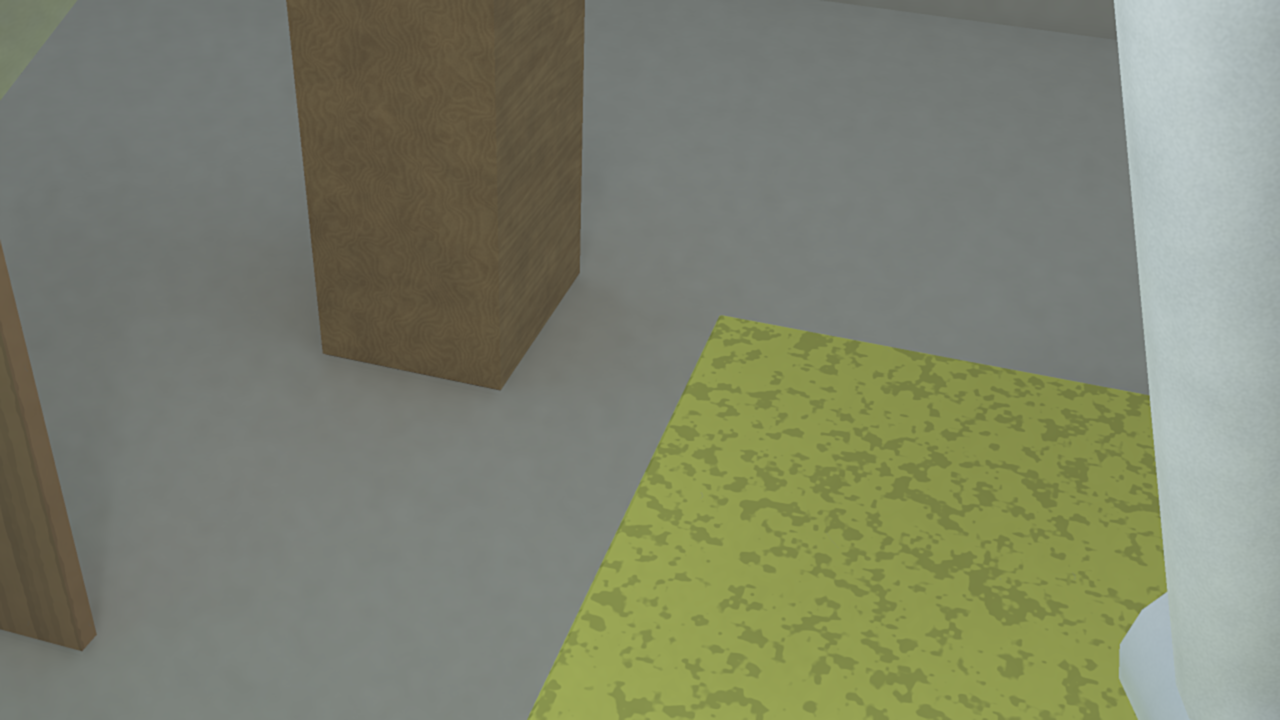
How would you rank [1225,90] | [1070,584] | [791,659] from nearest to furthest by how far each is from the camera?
[1225,90] → [791,659] → [1070,584]

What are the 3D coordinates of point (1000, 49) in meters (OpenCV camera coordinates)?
(0.954, -0.822, 3.667)

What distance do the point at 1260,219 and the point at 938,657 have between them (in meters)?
0.426

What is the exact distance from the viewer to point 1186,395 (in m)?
0.265

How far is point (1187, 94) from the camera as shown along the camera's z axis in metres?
0.226

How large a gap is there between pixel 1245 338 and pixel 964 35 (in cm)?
368.5

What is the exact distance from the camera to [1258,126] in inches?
8.79

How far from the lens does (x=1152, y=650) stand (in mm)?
346

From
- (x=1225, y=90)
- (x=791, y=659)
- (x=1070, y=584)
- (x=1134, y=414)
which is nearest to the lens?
(x=1225, y=90)

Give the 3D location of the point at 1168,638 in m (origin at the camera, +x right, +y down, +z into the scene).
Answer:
(0.131, 0.069, 0.343)

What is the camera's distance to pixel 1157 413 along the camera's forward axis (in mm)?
281

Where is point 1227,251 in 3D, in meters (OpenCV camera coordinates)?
(0.101, -0.019, 0.239)

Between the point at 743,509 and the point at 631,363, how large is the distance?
164.6 centimetres

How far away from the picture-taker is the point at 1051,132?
10.594 feet

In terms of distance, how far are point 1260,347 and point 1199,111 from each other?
48 millimetres

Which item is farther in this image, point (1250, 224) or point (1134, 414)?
point (1134, 414)

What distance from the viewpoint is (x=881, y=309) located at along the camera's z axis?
2533 mm

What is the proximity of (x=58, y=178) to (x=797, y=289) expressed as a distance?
1.523m

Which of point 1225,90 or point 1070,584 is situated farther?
point 1070,584

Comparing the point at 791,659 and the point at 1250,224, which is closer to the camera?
the point at 1250,224

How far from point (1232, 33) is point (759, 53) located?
11.301ft

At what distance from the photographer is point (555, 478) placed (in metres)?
2.085

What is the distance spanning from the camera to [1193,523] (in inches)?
11.21
